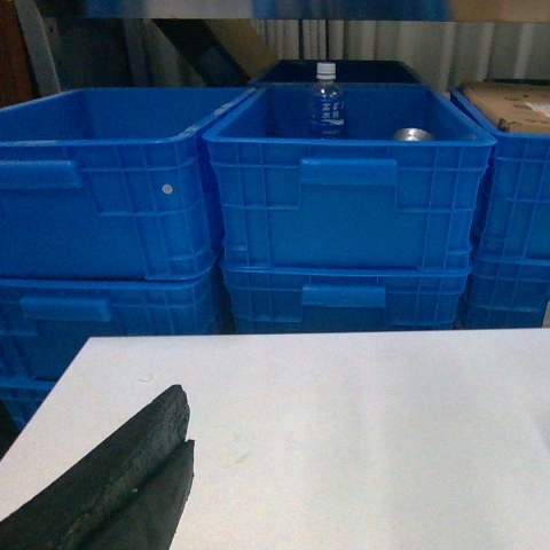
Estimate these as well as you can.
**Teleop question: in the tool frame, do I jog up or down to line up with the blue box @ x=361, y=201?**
down

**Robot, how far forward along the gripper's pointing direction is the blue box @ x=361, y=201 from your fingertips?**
approximately 0.418 m

